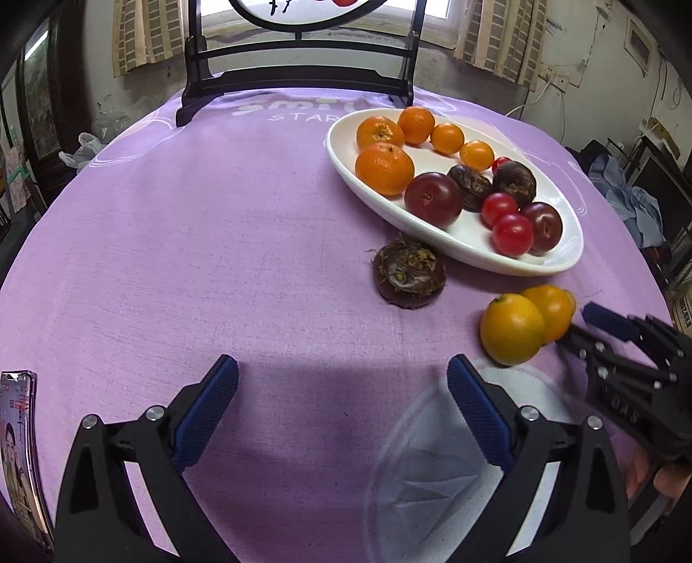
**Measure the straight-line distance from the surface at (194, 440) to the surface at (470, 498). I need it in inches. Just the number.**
4.9

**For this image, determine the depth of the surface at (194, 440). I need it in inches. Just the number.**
2.6

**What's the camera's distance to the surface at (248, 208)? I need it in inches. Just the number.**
7.2

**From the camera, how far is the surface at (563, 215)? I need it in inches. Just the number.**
7.6

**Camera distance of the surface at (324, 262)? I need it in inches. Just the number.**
6.3

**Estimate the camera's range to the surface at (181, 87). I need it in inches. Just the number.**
28.3

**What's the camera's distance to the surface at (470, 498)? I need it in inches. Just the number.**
3.4

